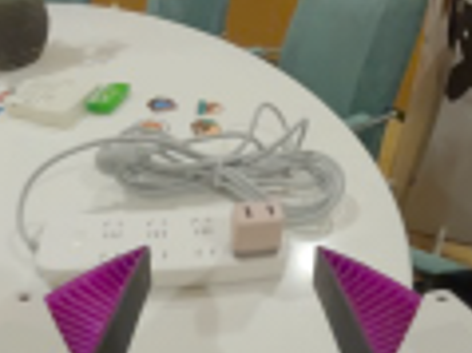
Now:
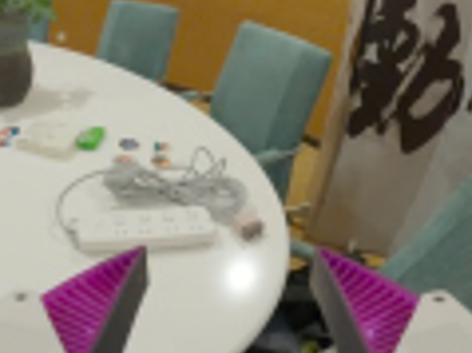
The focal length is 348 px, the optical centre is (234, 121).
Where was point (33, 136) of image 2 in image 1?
[28, 99]
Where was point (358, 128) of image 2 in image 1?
[460, 89]
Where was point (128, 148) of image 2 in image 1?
[160, 110]
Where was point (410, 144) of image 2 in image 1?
out of view
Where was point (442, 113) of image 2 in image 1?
out of view
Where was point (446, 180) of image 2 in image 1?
out of view
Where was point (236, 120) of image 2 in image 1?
[310, 80]
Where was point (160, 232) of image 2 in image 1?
[184, 254]
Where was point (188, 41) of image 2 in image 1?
[251, 3]
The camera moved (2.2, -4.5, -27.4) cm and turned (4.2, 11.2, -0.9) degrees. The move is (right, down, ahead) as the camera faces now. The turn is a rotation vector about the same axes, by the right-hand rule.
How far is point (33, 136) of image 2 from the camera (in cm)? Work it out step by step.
Same point in image 1: (28, 99)
Lens distortion: too large to triangulate
Depth ≈ 71.8 cm
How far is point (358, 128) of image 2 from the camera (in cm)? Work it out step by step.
Same point in image 1: (460, 89)
Lens distortion: too large to triangulate
Depth ≈ 132.3 cm
